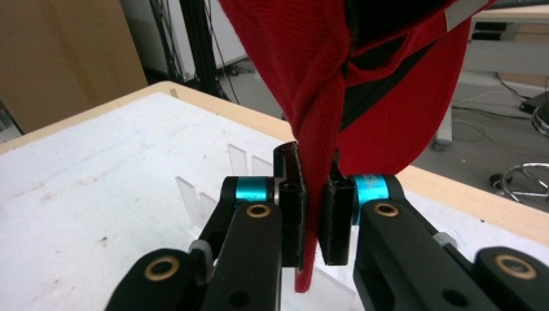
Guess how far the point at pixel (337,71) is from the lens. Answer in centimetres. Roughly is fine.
about 7 centimeters
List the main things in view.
Gripper, red fabric item, white-topped table, clear plastic pieces, brown panel, cables
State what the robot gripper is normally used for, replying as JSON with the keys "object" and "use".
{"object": "robot gripper", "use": "grasping and holding objects"}
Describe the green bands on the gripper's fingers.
The bands are bright blue, not green.
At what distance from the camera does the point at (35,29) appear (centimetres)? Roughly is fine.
about 142 centimeters
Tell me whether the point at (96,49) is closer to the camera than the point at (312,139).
nope
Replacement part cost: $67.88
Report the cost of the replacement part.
The replacement part costs $67.88.
